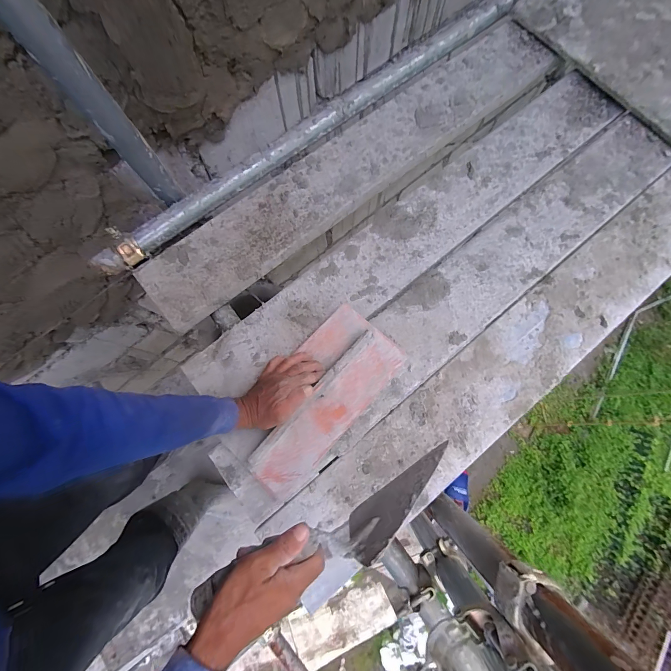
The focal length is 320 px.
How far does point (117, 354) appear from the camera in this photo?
1.179m

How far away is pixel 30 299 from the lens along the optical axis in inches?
30.25

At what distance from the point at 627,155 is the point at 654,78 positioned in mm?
191

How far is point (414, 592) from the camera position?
54.2cm

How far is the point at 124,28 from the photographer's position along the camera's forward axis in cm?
49.3

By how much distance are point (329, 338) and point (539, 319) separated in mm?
397

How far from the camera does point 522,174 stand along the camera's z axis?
0.685 m

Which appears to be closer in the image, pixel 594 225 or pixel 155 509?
pixel 594 225

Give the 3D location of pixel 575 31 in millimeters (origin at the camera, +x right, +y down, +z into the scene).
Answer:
(537, -680, 723)

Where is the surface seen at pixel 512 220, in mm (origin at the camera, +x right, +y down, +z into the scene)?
(355, -232, 650)

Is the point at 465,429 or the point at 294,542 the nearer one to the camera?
the point at 294,542

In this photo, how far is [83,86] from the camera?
0.410 m

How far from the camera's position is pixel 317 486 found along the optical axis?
547 mm

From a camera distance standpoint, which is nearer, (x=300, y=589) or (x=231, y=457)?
(x=300, y=589)

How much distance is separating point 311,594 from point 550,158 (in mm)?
955

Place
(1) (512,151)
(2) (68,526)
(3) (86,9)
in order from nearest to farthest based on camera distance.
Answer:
(3) (86,9) < (2) (68,526) < (1) (512,151)

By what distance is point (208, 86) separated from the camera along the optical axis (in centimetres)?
68.0

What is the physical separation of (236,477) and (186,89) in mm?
730

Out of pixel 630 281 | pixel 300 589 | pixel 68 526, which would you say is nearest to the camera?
pixel 300 589

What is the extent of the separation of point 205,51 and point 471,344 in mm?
756

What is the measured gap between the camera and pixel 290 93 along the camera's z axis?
846 millimetres

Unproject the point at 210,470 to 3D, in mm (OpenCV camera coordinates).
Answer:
(-418, 450, 1078)

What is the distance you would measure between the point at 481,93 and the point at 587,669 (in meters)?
0.931
